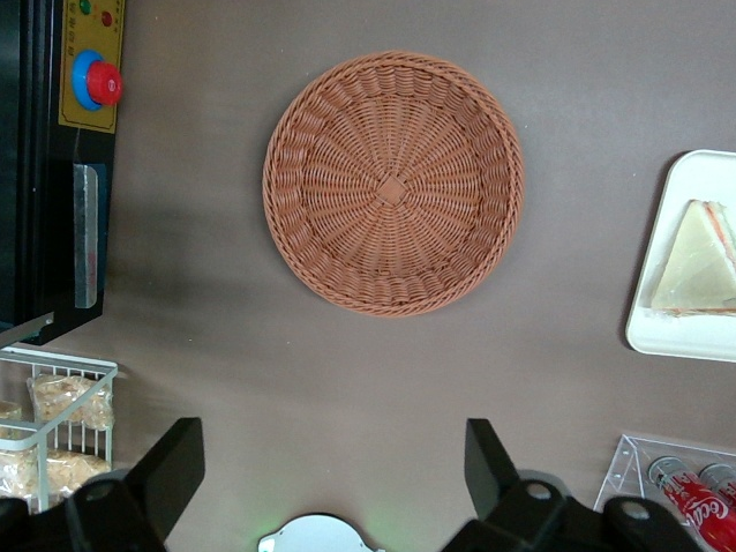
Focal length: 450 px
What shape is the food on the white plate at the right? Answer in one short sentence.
It is a triangular wedge.
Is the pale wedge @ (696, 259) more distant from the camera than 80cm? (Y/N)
N
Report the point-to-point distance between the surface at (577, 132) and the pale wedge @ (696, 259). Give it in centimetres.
Roughly 22.8cm
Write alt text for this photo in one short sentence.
Overhead view of a grey surface with a woven basket in the middle and food, drinks and a black appliance around the edges.
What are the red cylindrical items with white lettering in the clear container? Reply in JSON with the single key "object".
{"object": "soda cans"}
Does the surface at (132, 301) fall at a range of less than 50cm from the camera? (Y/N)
N
